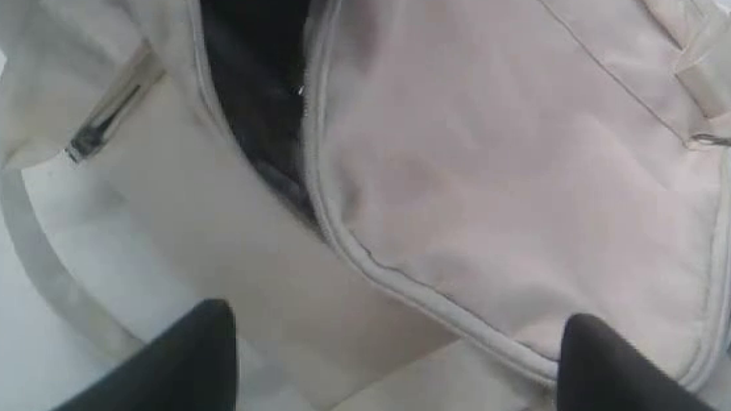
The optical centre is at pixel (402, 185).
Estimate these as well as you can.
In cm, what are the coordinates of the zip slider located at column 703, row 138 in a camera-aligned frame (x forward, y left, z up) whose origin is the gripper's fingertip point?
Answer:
(26.9, -18.0, 5.9)
